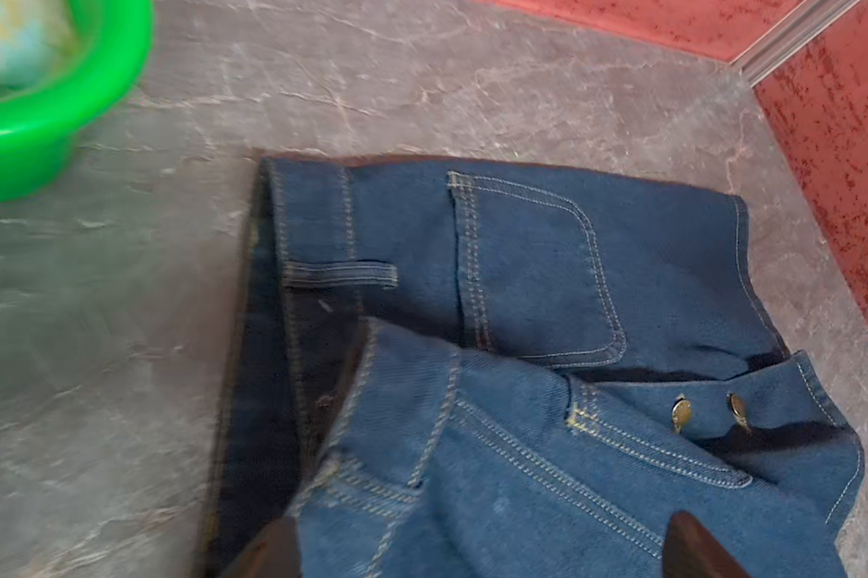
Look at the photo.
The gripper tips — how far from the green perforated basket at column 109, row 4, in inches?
8.3
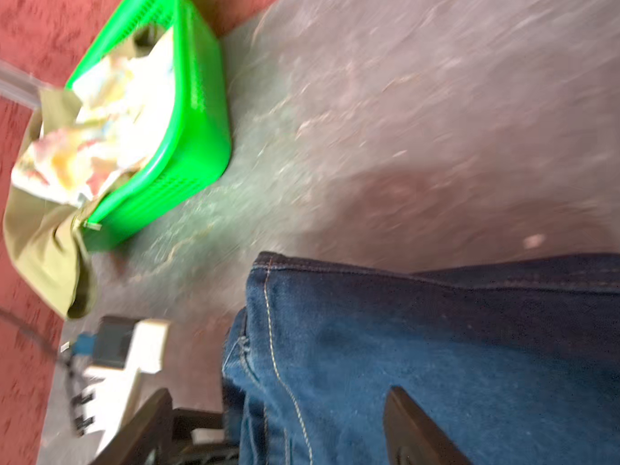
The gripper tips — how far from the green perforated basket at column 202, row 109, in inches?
10.6
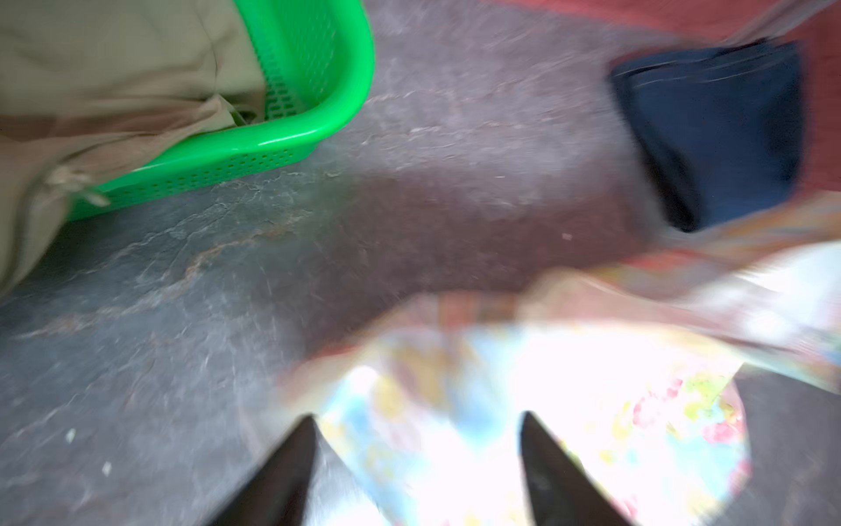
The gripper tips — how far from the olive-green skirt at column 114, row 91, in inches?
11.7
